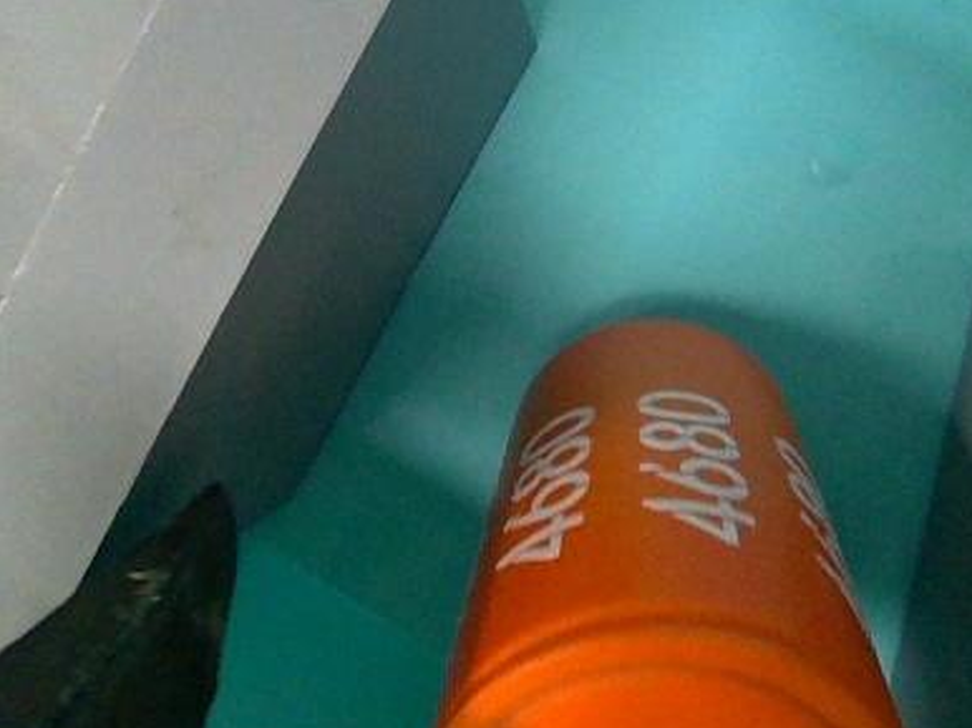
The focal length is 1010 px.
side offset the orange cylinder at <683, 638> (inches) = right by 0.2
